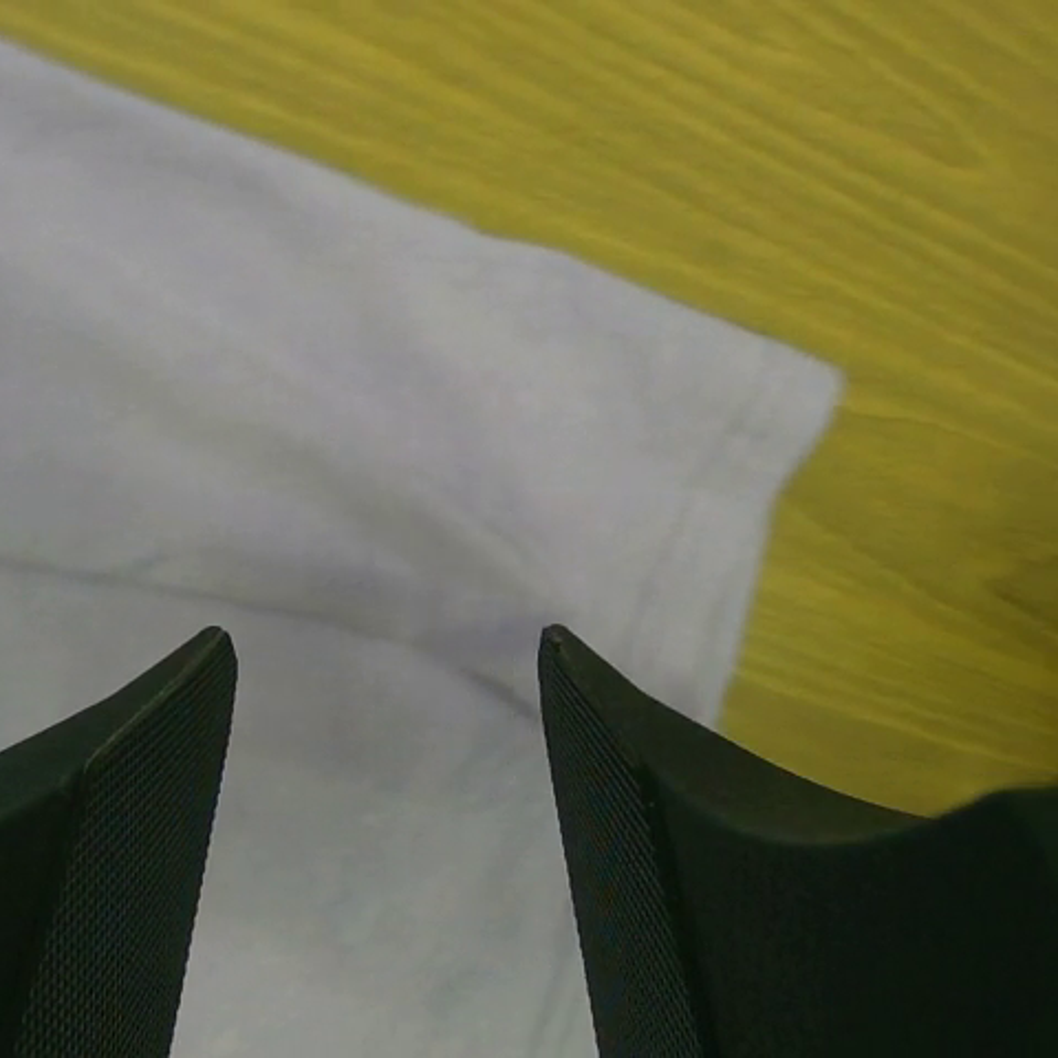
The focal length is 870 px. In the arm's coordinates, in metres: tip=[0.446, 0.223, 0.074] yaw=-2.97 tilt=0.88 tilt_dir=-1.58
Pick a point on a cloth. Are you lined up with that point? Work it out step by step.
Cloth: at (84, 380)
Where the gripper would land, going straight down: (341, 617)
Gap right in the image ~ -0.056 m
Gap up in the image ~ 0.053 m
Image right, in the arm's axes = (cos(yaw), sin(yaw)) = (cos(-2.97), sin(-2.97)) = (-0.985, -0.171)
Image up, in the arm's axes = (-sin(yaw), cos(yaw)) = (0.171, -0.985)
Move = gap right * image right + gap up * image up = -0.056 * (-0.985, -0.171) + 0.053 * (0.171, -0.985) = (0.064, -0.043) m
Goal = tip + move = (0.446, 0.223) + (0.064, -0.043) = (0.510, 0.180) m
Length of the move = sqrt(0.064**2 + (-0.043)**2) = 0.077 m
Lined up (within 0.02 m)? 0.077 >= 0.02, so no
